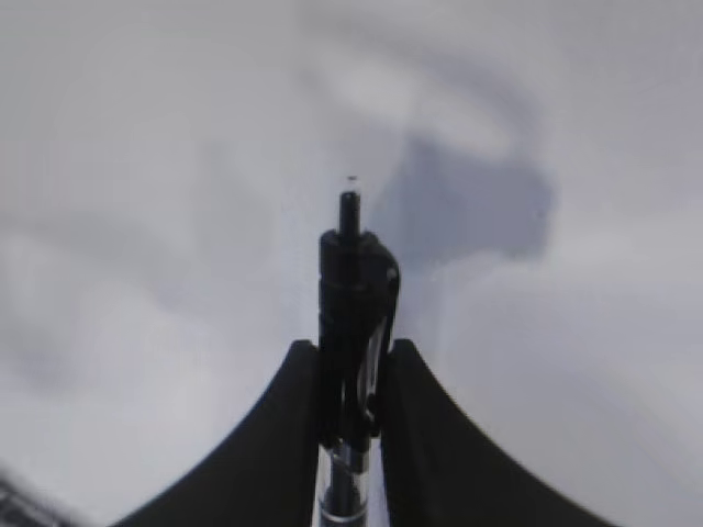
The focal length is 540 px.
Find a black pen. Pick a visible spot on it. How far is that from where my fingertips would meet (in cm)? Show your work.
Where the fingertips would meet: at (348, 355), depth ≈ 12.1 cm
Black pen: at (354, 280), depth ≈ 10.0 cm
Forward = object depth − fingertip depth = 10.0 − 12.1 = -2.1 cm
Right of the fingertips ≈ 0.1 cm
Down from the fingertips ≈ -1.8 cm
Total distance = √(forward² + right² + down²) = √((-2.1)² + 0.1² + (-1.8)²) = 2.8 cm
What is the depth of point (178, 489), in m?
0.07
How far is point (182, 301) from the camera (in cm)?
15.0
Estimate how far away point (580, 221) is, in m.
0.13
